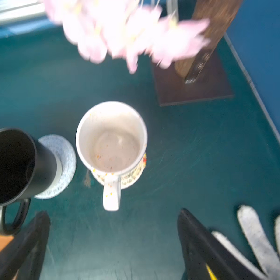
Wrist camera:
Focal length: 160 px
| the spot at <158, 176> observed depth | 290 mm |
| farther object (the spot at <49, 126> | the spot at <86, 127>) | The spot at <49, 126> |
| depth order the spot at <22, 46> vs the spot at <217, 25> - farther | The spot at <22, 46> |
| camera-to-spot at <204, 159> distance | 309 mm |
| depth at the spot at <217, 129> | 328 mm |
